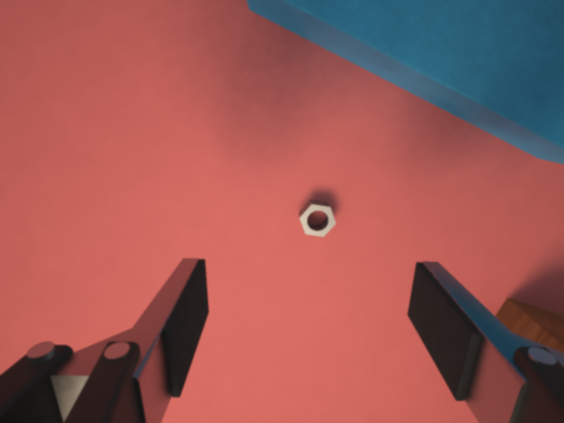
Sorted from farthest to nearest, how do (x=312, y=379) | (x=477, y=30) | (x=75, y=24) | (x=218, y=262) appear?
(x=312, y=379) → (x=218, y=262) → (x=75, y=24) → (x=477, y=30)

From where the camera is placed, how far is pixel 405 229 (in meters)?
0.174

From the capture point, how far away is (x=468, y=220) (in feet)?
0.567

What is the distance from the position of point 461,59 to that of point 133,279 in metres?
0.182

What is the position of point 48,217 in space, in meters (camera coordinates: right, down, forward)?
(-0.119, 0.003, 0.168)

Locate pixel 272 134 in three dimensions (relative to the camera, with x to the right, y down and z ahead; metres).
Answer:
(-0.005, -0.037, 0.156)

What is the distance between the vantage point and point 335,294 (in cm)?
18.6

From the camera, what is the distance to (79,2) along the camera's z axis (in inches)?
5.40

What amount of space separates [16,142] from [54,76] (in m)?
0.038

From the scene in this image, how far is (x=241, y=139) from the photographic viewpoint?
6.18 inches

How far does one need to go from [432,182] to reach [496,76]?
0.206 feet

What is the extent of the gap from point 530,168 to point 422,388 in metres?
0.147

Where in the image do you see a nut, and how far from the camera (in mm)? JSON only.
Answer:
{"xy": [319, 227], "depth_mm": 168}

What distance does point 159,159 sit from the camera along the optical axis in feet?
0.522

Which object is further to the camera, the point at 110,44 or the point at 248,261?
the point at 248,261

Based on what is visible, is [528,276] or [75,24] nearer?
[75,24]

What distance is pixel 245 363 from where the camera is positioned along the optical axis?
0.660 ft

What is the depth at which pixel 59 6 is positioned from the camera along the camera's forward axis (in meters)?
0.137
